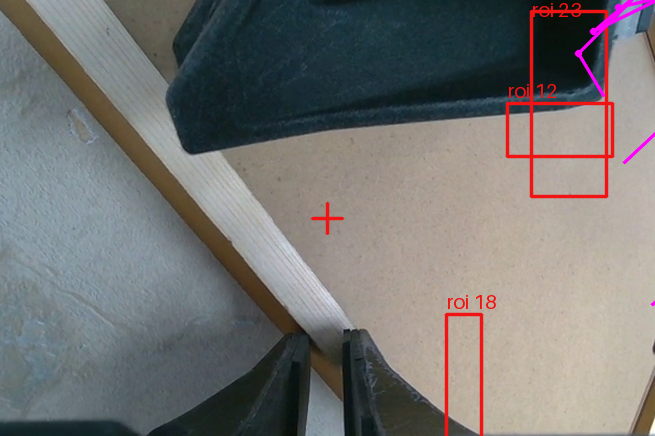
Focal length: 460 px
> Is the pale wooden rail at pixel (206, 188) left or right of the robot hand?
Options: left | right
left
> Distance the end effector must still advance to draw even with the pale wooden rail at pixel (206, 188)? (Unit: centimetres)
1.9 cm
